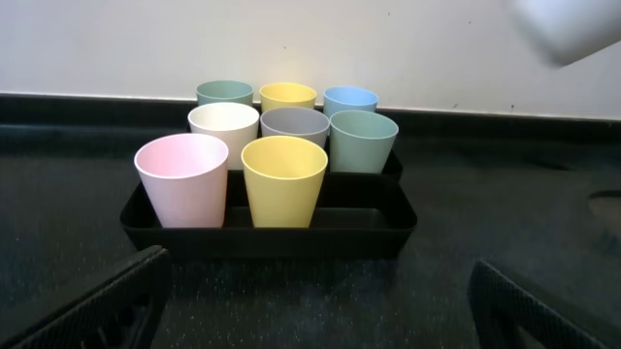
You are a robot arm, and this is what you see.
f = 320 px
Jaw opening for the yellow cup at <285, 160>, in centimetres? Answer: 6.2 centimetres
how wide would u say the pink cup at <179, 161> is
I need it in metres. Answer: 0.065 metres
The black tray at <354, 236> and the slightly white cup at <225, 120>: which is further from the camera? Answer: the slightly white cup
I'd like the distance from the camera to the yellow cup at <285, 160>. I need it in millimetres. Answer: 306 millimetres
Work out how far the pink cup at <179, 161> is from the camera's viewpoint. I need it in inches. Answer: 11.3 inches
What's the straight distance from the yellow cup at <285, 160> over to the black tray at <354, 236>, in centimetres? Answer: 9.7 centimetres
